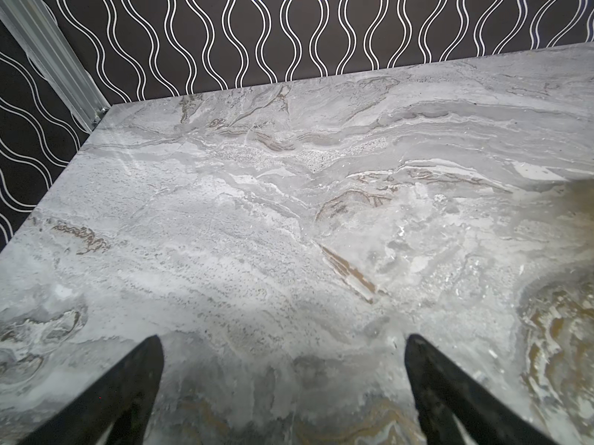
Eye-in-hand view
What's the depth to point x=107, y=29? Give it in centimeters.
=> approx. 32.3 centimeters
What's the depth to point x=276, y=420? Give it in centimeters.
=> approx. 13.1 centimeters
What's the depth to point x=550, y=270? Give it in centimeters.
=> approx. 16.9 centimeters
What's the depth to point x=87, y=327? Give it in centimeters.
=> approx. 16.3 centimeters
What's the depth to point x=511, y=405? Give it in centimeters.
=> approx. 13.1 centimeters
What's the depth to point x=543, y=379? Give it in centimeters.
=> approx. 13.6 centimeters
